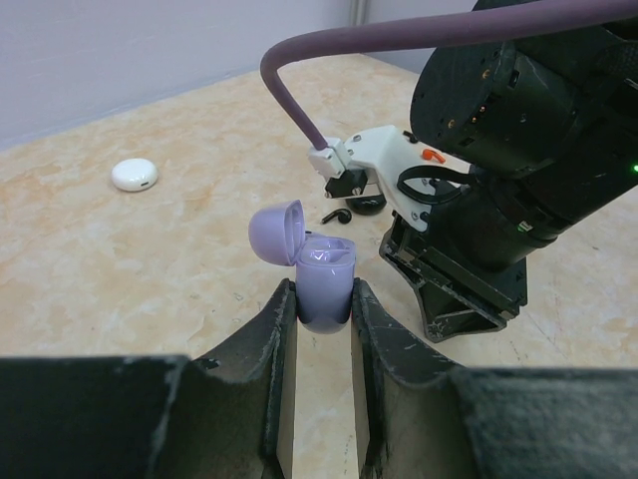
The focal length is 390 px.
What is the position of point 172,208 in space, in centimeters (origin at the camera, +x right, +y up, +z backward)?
(-16.7, 3.5, -42.9)

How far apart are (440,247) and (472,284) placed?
0.032 m

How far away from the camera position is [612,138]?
0.167m

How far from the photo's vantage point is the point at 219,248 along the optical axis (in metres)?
0.389

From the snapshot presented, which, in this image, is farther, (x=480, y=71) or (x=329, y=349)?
(x=329, y=349)

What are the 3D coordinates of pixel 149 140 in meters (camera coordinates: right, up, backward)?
(-0.238, 0.136, -0.526)

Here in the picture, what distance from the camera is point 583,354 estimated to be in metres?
0.328

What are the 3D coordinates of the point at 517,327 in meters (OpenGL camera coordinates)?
(0.172, -0.078, -0.344)

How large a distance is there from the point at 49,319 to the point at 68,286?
0.035 metres

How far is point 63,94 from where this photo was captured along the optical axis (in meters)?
0.520

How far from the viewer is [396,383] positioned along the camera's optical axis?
61mm

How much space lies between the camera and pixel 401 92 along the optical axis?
2.287 feet

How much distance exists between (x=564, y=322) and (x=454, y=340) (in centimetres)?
11.1

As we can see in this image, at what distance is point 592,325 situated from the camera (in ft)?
1.151

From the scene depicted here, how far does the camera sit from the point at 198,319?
32.8 cm

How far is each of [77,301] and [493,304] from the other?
0.334 meters

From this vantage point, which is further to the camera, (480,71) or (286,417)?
(480,71)

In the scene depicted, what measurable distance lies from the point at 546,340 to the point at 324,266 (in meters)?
0.296

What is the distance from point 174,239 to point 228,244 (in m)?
0.056

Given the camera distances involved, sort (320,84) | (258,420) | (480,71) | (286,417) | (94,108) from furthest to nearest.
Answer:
1. (320,84)
2. (94,108)
3. (480,71)
4. (286,417)
5. (258,420)

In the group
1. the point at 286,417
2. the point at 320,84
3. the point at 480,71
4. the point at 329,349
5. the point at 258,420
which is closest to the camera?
the point at 258,420

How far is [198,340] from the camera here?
1.029 feet

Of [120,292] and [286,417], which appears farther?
[120,292]
